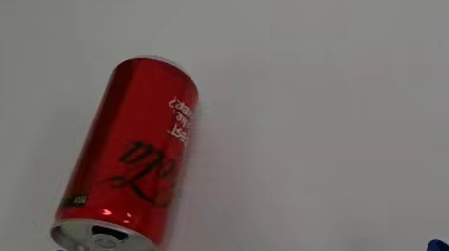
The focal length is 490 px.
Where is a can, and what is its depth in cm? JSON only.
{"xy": [126, 163], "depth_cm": 23.0}
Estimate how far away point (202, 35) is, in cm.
35.2
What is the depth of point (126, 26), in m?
0.362
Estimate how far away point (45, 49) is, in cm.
35.1
